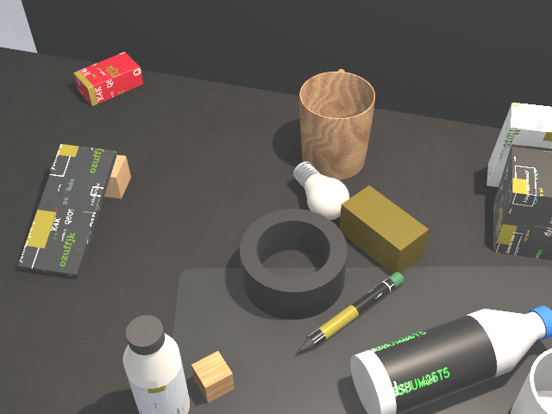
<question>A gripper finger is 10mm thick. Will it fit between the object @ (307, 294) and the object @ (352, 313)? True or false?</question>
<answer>True</answer>
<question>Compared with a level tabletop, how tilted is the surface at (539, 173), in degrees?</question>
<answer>0 deg</answer>
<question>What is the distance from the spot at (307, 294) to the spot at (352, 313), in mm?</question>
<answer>54mm</answer>
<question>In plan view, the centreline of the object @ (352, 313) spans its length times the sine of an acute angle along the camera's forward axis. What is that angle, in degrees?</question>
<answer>39 deg</answer>
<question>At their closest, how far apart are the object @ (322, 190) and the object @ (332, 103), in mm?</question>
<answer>8mm</answer>
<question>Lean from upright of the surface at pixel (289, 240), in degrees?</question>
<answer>0 deg</answer>
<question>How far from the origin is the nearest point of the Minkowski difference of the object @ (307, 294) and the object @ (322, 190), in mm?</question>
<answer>22mm</answer>
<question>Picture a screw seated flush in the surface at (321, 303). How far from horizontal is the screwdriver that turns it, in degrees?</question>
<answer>0 deg</answer>
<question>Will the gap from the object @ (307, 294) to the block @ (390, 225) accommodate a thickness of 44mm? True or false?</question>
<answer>False</answer>
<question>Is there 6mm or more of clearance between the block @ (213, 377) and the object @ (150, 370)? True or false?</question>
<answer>True</answer>
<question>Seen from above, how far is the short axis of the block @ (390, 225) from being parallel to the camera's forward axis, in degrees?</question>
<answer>49 deg</answer>
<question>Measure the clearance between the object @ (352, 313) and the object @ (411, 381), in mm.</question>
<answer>46mm</answer>
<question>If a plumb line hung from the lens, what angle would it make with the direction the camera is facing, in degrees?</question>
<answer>43 deg</answer>
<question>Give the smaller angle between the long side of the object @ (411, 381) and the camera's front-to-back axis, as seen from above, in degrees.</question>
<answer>70 deg</answer>
